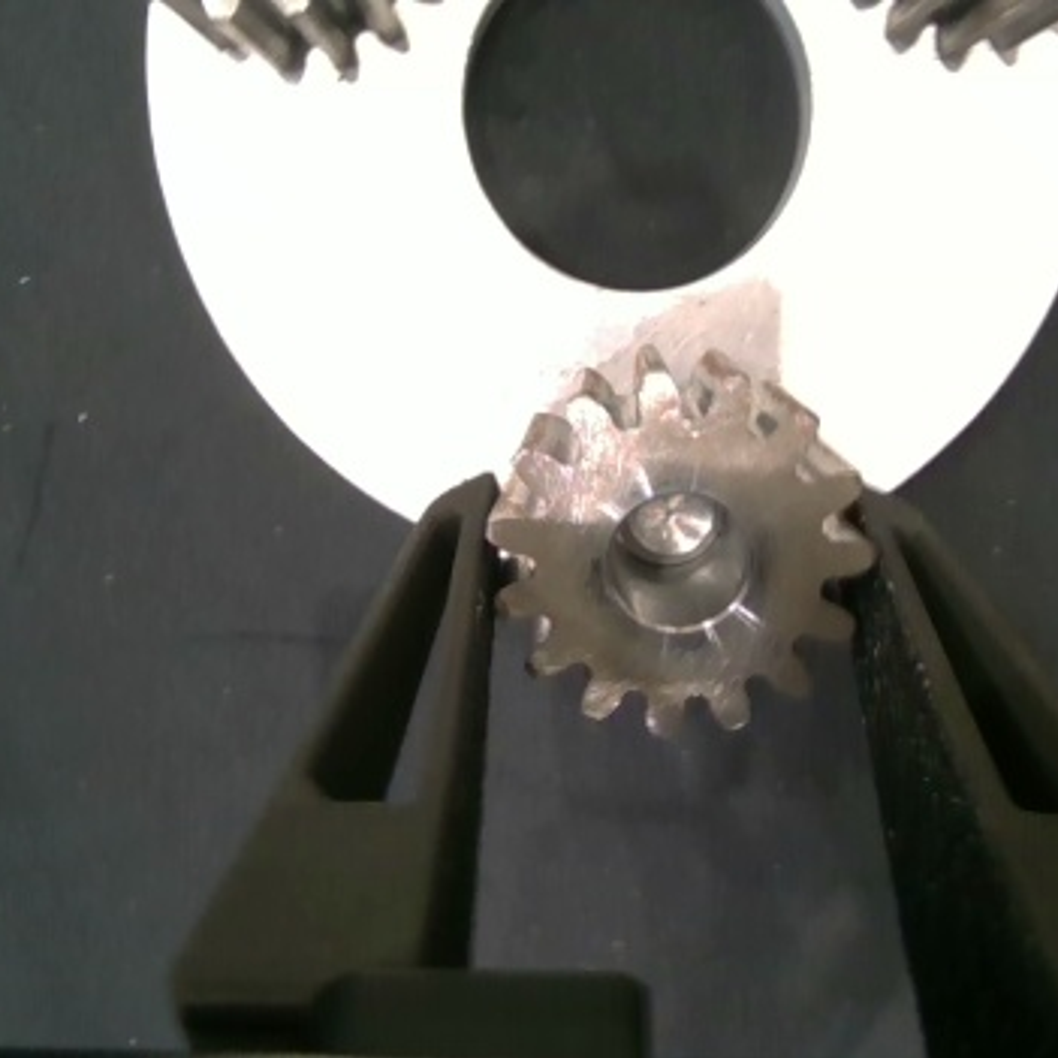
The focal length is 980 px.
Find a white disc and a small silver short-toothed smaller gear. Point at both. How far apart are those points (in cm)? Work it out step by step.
White disc: at (408, 330), depth ≈ 15.3 cm
Small silver short-toothed smaller gear: at (676, 532), depth ≈ 11.3 cm
Difference in the image plane ≈ 5.0 cm
Depth difference = 15.3 − 11.3 = 4.0 cm
Total distance = √(difference in the image plane² + depth difference²) = √(5.0² + 4.0²) = 6.4 cm
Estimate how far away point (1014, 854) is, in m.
0.074
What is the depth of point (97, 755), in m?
0.169
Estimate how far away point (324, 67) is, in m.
0.144
